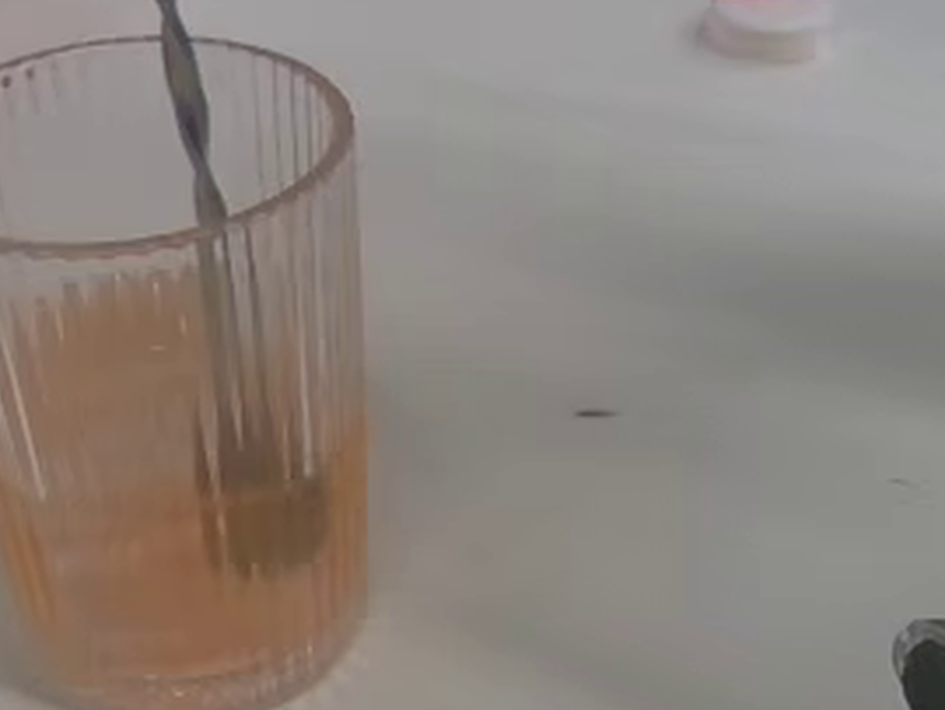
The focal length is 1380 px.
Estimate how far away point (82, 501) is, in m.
0.219
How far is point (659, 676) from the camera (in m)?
0.233
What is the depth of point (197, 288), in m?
0.198
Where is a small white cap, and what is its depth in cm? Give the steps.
Pixel: (757, 19)
Edge pixels: (710, 12), (832, 28)
Apparent size = √((832 − 710)² + (28 − 12)²) = 123 px
Actual size ≈ 3.6 cm
Depth = focal length × actual size ÷ apparent size = 1380 × 3.6 ÷ 123 = 40.4 cm
